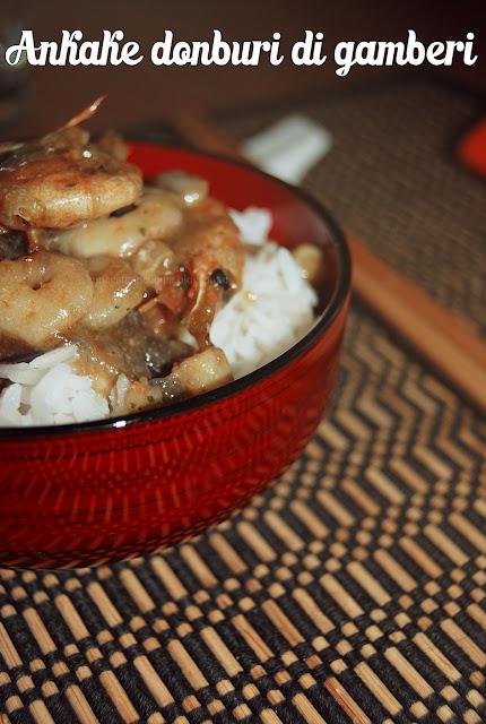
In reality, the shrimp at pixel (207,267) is 1.8 cm wide.
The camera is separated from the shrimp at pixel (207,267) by 37.6 cm.
